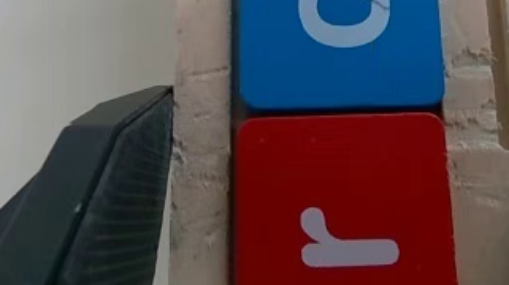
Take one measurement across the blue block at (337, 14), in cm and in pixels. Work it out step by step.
Physical size ~ 3.1 cm
Opposite edges: (240, 17), (438, 11)
Size in the image = sqrt((438 - 240)**2 + (17 - 11)**2) = 198 px
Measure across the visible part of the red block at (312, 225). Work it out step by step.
Physical size ~ 3.1 cm
Opposite edges: (234, 228), (450, 222)
Size in the image = sqrt((450 - 234)**2 + (228 - 222)**2) = 216 px
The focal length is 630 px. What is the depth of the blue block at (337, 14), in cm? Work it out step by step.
Depth = focal length * physical size / size in the image = 630 * 3.1 / 198 = 9.9 cm
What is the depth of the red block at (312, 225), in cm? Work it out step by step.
Depth = focal length * physical size / size in the image = 630 * 3.1 / 216 = 9.0 cm
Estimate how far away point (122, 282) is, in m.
0.074
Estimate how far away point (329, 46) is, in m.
0.097
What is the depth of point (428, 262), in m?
0.088
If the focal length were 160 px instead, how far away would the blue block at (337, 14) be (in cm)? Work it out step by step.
Depth = focal length * physical size / size in the image = 160 * 3.1 / 198 = 2.5 cm
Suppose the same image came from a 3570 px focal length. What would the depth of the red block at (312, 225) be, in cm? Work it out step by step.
Depth = focal length * physical size / size in the image = 3570 * 3.1 / 216 = 51.2 cm
